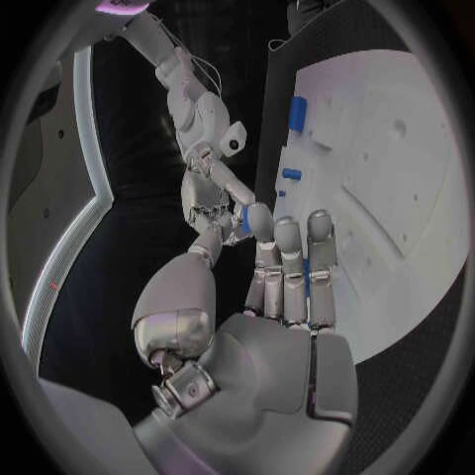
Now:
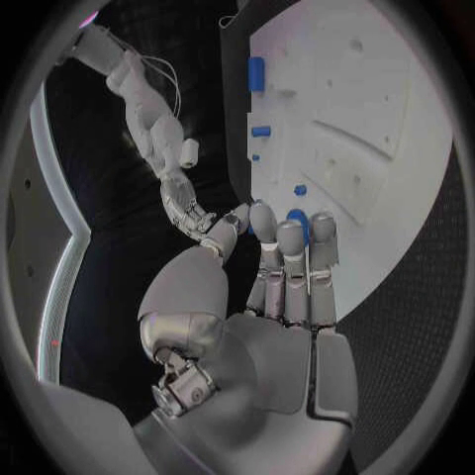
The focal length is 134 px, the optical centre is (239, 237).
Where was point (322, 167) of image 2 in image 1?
[340, 234]
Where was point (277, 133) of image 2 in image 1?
[307, 181]
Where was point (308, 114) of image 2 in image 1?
[339, 177]
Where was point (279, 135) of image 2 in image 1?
[308, 184]
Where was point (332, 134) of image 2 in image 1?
[357, 207]
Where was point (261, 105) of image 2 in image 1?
[297, 145]
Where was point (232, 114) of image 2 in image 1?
[267, 139]
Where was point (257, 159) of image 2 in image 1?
[283, 196]
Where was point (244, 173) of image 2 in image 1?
[268, 201]
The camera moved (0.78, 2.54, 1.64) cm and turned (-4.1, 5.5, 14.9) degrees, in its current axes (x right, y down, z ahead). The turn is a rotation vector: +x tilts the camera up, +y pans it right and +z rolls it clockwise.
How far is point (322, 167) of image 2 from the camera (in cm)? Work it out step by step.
Match in image 1: (340, 234)
Lens distortion: too large to triangulate
Depth: about 14.7 cm
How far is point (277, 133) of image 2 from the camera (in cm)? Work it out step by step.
Match in image 1: (307, 181)
Lens distortion: too large to triangulate
Depth: about 21.5 cm
